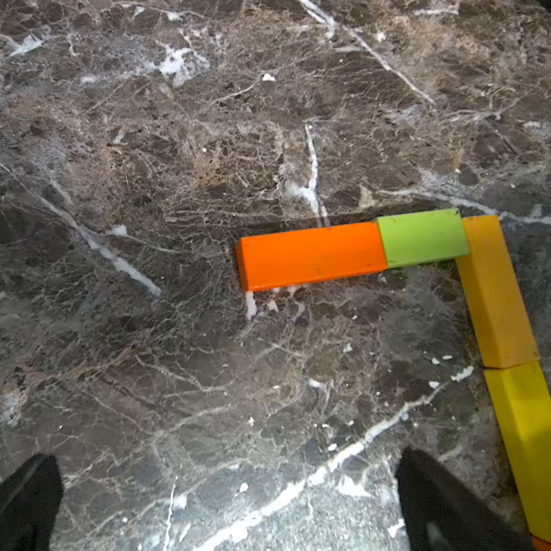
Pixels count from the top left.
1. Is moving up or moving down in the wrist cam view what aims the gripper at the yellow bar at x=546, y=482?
down
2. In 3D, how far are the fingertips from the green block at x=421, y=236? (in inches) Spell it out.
eight inches
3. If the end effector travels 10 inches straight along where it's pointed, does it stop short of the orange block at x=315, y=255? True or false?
false
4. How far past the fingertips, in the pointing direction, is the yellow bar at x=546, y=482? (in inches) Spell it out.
three inches
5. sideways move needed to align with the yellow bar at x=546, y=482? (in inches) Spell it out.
right by seven inches
